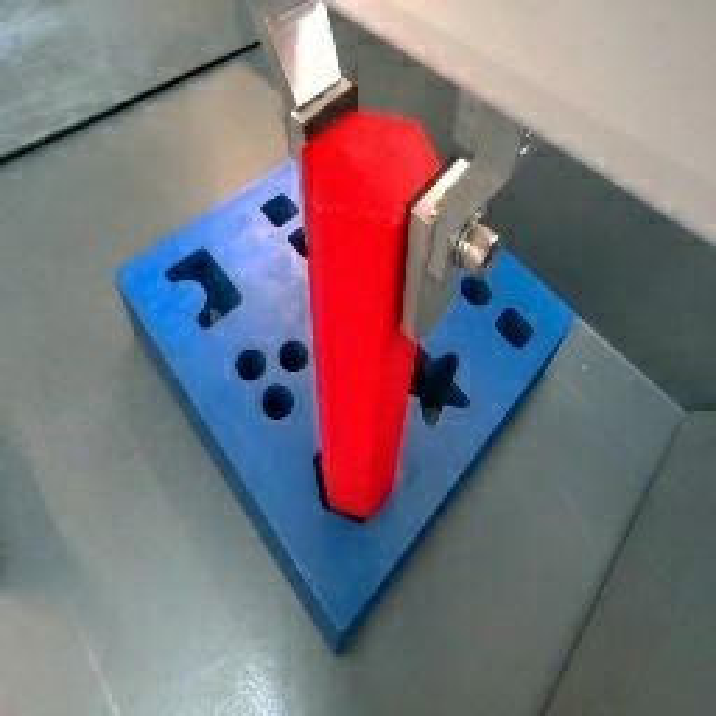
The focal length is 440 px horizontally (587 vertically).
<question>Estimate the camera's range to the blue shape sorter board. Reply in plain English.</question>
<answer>0.326 m.</answer>
